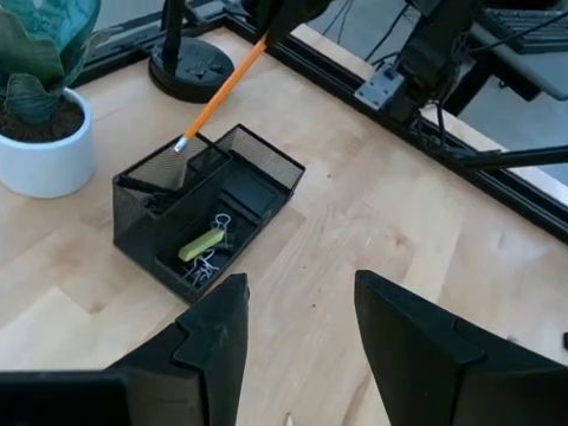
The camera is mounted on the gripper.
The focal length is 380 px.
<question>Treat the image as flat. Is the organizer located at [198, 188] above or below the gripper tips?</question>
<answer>above</answer>
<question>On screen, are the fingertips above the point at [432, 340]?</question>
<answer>yes</answer>
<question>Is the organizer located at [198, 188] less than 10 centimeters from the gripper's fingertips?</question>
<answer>no</answer>
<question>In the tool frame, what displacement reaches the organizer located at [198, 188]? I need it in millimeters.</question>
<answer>left: 68 millimeters, down: 36 millimeters, forward: 229 millimeters</answer>
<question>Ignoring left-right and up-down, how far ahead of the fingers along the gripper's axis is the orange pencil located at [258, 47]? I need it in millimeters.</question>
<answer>228 millimeters</answer>
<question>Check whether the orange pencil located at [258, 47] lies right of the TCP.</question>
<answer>no</answer>
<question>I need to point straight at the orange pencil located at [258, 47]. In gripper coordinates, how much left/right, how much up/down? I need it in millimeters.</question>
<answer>left: 15 millimeters, up: 78 millimeters</answer>
